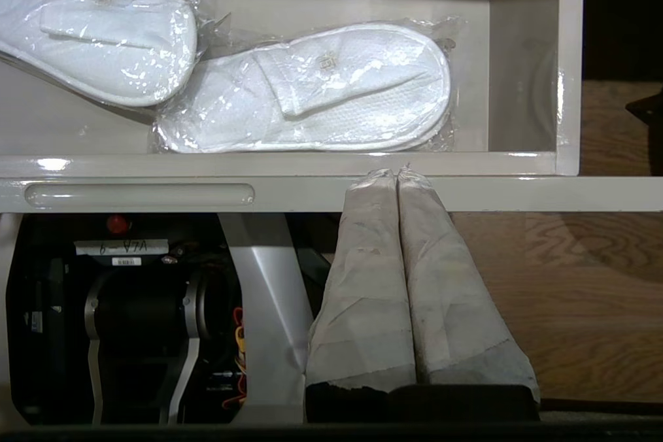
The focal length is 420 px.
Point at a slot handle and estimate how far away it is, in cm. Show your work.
Position in the image: (137, 195)
Edges: (25, 198), (253, 197)
Span in the image = √((253 − 25)² + (198 − 197)²) = 228 px
Physical span ≈ 11.7 cm
Distance from the camera = focal length × physical span / span in the image = 420 × 11.7 / 228 = 21.6 cm
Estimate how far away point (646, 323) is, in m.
0.812
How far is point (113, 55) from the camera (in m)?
0.358
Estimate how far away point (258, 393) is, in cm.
55.7
